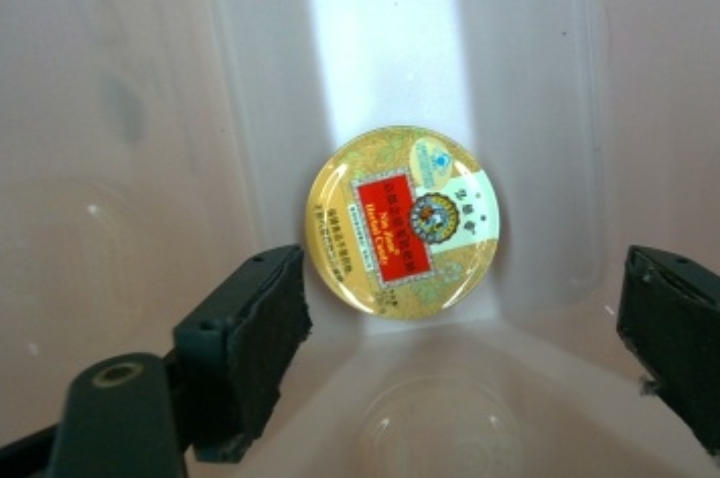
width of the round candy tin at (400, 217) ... 68 millimetres.
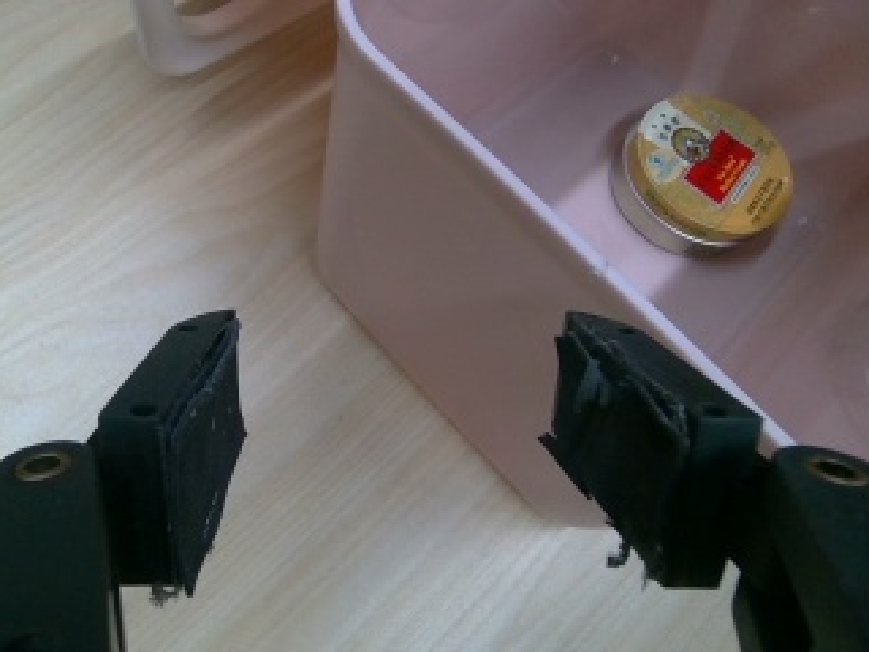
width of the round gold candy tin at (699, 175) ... 69 millimetres.
